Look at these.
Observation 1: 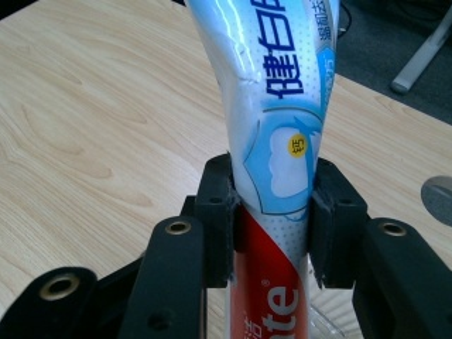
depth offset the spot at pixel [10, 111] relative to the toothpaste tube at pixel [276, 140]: 24.5cm
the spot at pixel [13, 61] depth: 36.6cm
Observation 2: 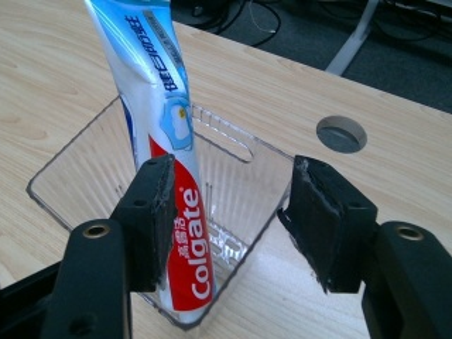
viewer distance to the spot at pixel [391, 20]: 162.7cm
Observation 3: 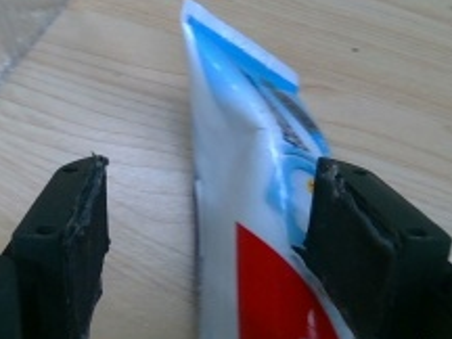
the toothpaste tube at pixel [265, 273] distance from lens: 9.1cm
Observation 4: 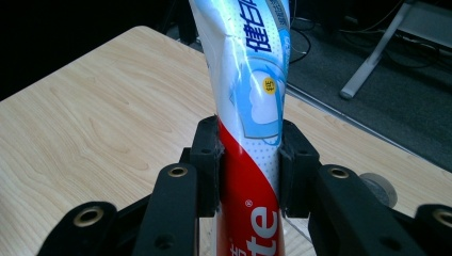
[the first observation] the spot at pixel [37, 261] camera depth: 24.2cm
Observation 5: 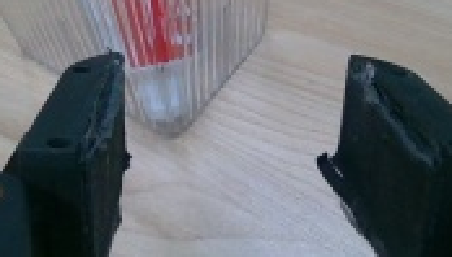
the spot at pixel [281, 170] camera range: 23.7cm
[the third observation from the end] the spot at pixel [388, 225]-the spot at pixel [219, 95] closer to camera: the spot at pixel [388, 225]
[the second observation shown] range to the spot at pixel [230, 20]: 157.3cm
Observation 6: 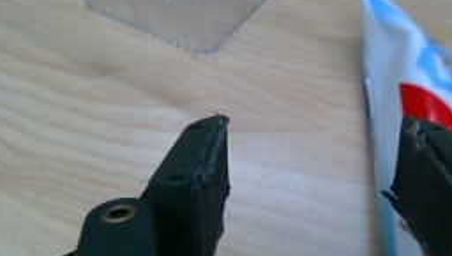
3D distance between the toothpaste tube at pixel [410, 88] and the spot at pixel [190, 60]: 12.3cm
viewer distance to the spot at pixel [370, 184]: 16.7cm
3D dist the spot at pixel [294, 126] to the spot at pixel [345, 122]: 2.6cm
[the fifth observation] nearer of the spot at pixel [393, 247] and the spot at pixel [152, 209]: the spot at pixel [393, 247]
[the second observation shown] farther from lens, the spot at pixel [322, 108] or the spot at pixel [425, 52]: the spot at pixel [425, 52]
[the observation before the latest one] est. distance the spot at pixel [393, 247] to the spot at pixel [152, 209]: 15.3cm
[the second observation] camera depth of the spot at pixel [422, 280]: 5.7cm
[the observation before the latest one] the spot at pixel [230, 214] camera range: 22.7cm
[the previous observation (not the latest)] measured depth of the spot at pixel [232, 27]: 23.7cm
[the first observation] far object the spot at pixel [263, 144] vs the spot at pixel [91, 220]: the spot at pixel [91, 220]
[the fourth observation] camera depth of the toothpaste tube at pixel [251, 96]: 8.3cm
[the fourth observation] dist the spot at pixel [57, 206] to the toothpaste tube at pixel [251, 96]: 31.3cm
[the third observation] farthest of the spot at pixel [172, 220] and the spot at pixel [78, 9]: the spot at pixel [78, 9]
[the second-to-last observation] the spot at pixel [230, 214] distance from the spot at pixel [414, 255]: 14.9cm
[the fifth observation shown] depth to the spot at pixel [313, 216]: 22.6cm
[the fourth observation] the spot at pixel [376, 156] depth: 32.2cm
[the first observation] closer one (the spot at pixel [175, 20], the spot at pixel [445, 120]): the spot at pixel [175, 20]
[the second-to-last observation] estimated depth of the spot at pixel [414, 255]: 8.1cm
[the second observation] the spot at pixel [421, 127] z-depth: 32.5cm
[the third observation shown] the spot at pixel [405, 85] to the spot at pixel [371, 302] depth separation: 10.8cm
